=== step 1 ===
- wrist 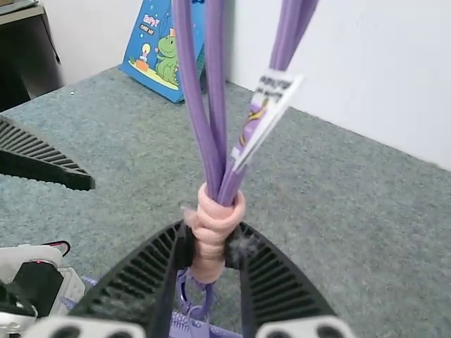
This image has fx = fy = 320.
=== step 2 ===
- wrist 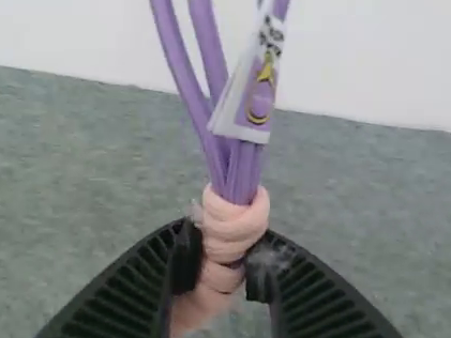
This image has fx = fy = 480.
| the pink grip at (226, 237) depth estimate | 11.0 cm |
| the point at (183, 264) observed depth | 11.1 cm |
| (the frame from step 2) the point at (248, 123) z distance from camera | 9.9 cm |
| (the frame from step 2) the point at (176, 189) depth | 49.0 cm |
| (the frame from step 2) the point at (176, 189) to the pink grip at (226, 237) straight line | 38.3 cm |
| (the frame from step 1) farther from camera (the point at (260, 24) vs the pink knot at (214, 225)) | the point at (260, 24) |
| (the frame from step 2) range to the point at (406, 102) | 66.6 cm |
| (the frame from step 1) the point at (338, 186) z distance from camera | 48.3 cm |
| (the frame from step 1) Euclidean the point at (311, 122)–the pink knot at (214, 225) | 53.8 cm |
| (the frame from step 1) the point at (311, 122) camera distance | 60.5 cm |
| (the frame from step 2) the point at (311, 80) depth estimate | 62.6 cm |
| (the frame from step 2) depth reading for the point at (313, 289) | 9.9 cm |
